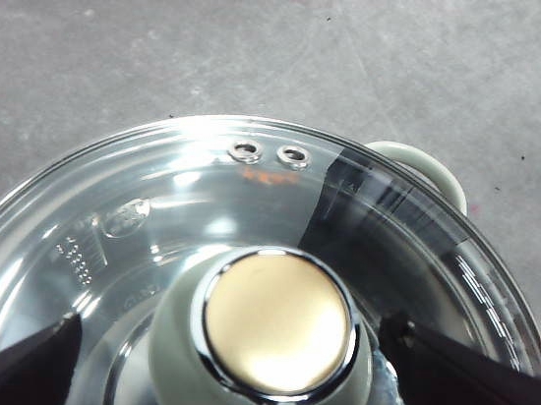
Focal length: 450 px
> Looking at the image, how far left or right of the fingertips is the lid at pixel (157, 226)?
3.9 centimetres left
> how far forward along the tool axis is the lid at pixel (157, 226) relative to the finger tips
10.1 centimetres
